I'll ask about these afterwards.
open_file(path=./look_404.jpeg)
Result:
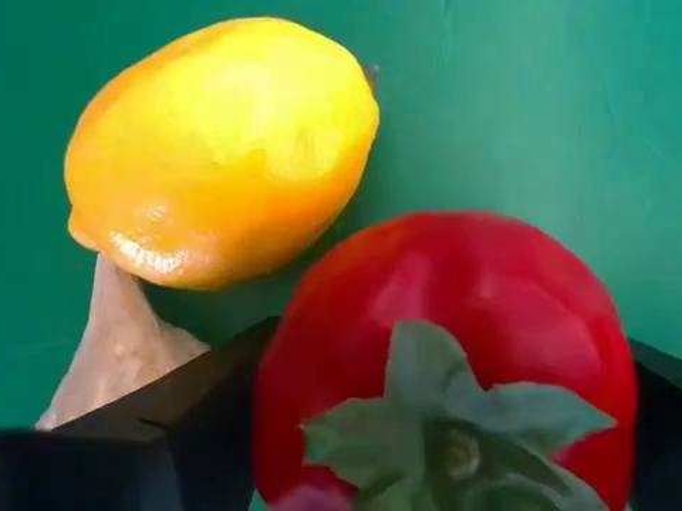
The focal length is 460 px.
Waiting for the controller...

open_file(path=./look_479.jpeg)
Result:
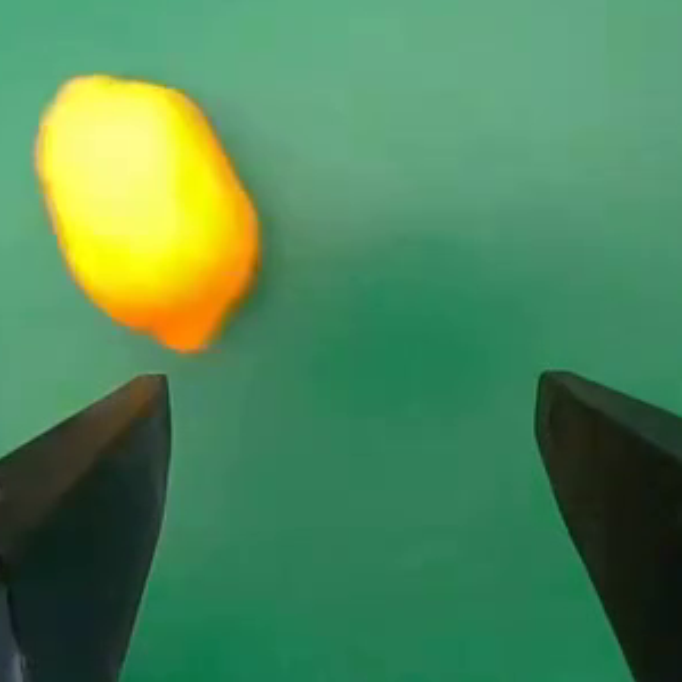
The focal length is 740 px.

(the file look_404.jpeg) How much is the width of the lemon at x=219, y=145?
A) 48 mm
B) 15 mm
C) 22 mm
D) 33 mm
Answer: A
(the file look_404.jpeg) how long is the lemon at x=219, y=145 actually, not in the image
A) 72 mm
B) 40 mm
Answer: A
